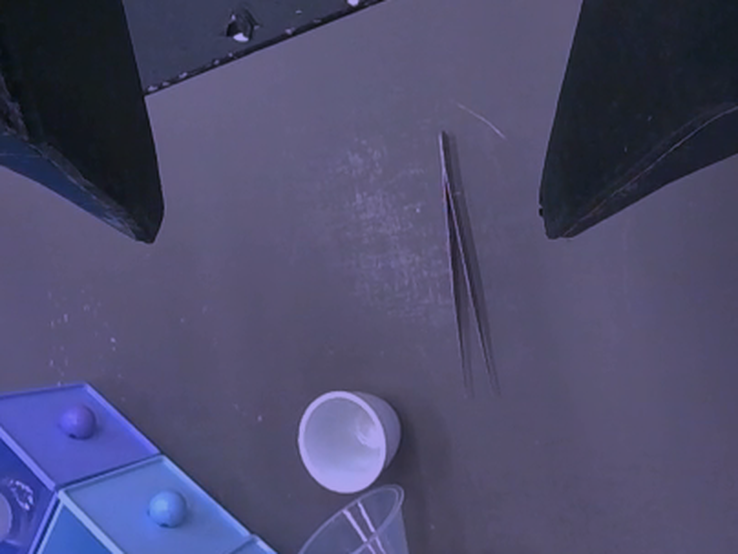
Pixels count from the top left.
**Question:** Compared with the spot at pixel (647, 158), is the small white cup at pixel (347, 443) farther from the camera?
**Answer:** yep

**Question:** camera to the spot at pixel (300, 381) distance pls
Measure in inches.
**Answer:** 14.7 inches

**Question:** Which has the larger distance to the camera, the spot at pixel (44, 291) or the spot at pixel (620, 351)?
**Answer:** the spot at pixel (44, 291)

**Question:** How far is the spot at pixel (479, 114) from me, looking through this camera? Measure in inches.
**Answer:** 13.0 inches

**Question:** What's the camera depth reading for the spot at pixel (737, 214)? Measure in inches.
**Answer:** 11.2 inches

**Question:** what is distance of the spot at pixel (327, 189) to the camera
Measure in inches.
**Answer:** 14.3 inches

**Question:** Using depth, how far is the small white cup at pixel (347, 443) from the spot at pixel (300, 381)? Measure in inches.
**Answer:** 1.9 inches

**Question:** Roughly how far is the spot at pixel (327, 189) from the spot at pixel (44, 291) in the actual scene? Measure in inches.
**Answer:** 8.4 inches

